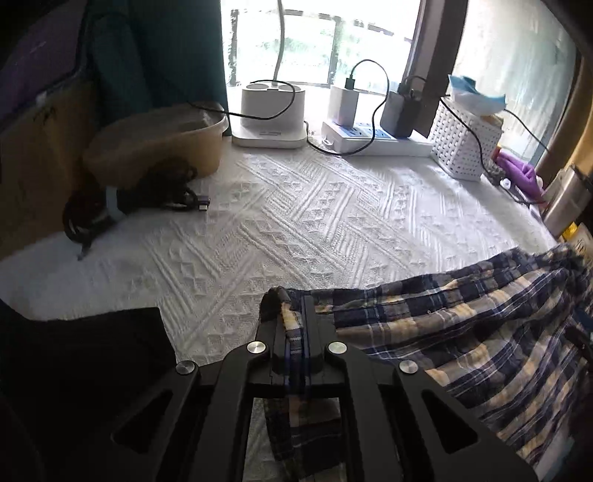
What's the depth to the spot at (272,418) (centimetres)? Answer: Roughly 9.0 centimetres from the viewpoint.
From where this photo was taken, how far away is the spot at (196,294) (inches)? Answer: Roughly 5.5 inches.
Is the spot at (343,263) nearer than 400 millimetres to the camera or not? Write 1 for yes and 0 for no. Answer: 1
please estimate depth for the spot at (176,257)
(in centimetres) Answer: Approximately 15.5 centimetres.
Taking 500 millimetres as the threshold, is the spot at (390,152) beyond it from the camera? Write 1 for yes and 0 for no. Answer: 0
